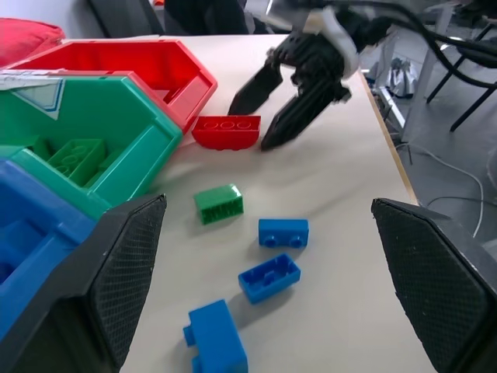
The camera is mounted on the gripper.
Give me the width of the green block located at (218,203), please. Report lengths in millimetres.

23 millimetres

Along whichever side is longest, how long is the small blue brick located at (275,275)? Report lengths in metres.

0.034 metres

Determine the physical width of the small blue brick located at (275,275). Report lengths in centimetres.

1.8 centimetres

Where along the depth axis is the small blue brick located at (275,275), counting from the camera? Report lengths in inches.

7.0 inches

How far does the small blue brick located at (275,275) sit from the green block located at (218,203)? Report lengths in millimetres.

71 millimetres

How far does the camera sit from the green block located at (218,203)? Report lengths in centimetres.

22.4 centimetres

